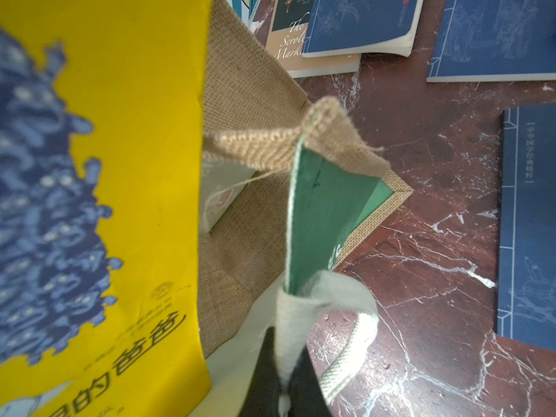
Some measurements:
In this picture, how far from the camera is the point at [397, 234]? 247 mm
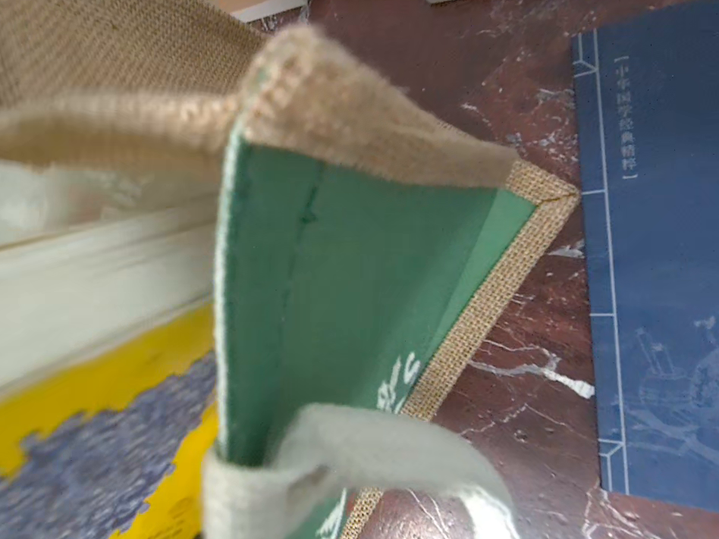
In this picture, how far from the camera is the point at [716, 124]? 239 mm
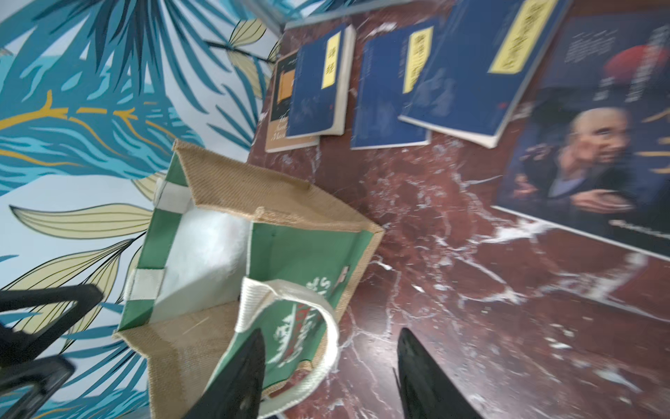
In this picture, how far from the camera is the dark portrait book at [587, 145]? 244 mm
